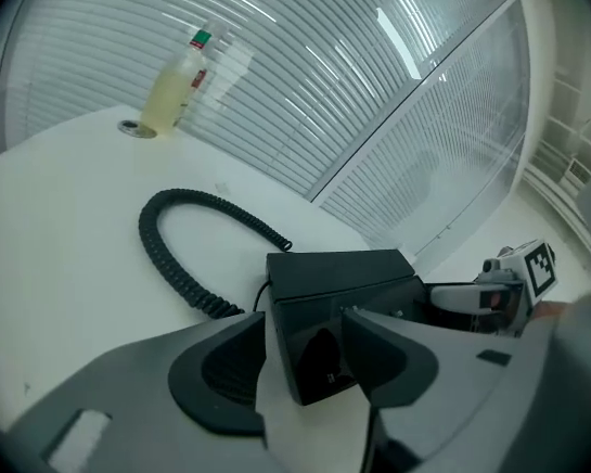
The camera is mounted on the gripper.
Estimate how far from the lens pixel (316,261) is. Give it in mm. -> Approximately 142mm.
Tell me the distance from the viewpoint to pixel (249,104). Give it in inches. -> Approximately 11.7in.
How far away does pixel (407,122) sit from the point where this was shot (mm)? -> Approximately 388mm.
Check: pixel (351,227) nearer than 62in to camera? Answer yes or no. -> Yes.
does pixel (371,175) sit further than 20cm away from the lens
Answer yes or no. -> Yes.
